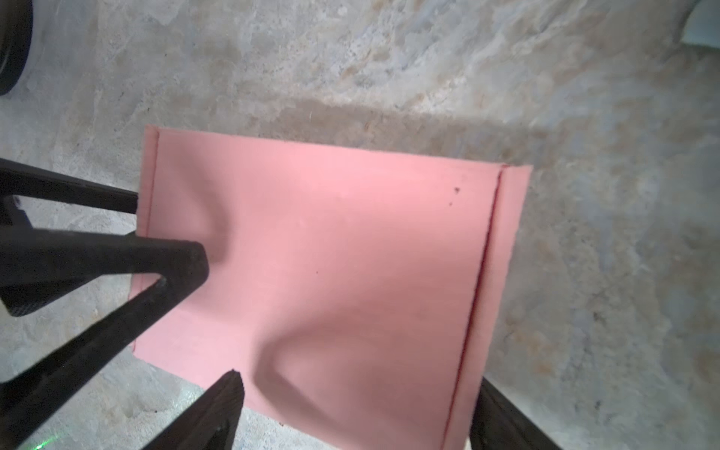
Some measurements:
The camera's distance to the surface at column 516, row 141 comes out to 0.112 m.
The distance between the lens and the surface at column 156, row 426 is 0.189 m.
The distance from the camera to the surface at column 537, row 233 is 0.109 m.
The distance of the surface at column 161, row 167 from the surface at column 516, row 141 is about 0.161 m.
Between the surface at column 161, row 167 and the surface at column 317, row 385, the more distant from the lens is the surface at column 161, row 167.
